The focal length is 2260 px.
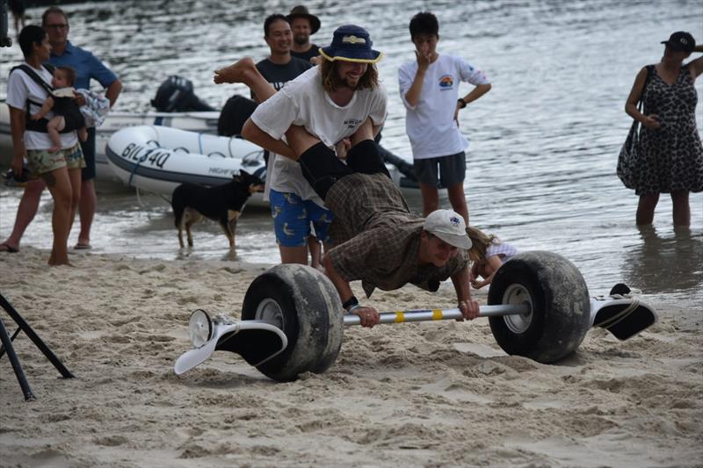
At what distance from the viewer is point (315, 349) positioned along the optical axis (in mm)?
10883

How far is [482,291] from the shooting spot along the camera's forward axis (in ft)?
53.5

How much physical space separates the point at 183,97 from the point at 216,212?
1248 centimetres

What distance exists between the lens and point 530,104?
36844mm

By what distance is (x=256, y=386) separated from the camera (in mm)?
11078

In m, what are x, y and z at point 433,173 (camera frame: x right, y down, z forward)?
(0.68, -0.50, 18.72)

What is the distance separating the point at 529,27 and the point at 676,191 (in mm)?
42014

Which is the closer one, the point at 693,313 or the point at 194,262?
the point at 693,313

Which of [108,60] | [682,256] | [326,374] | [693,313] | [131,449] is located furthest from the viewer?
[108,60]

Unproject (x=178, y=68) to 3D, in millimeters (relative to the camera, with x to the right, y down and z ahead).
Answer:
(-3970, -3798, 51937)

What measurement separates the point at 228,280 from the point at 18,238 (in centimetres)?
310

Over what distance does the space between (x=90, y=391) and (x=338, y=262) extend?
1.36m

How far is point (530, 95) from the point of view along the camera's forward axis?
128 ft

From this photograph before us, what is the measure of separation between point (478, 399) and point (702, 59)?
911 cm

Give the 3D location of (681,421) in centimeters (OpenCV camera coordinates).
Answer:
(136, 78, 934)

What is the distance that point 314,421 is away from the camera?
378 inches

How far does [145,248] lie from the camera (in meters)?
21.9

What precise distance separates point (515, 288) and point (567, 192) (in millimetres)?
11980

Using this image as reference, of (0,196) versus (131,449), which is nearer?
(131,449)

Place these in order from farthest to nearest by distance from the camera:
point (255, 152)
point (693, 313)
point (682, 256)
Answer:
point (255, 152)
point (682, 256)
point (693, 313)

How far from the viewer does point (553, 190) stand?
957 inches

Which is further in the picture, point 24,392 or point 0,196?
point 0,196

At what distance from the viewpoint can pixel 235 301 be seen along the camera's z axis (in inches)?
619
